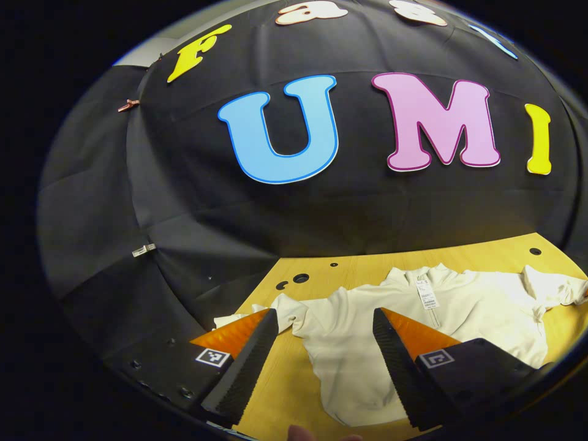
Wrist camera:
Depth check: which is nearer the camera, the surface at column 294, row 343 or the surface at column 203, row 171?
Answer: The surface at column 294, row 343.
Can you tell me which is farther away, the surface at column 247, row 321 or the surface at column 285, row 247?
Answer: The surface at column 285, row 247.
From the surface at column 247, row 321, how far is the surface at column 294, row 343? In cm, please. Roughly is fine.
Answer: 33 centimeters.
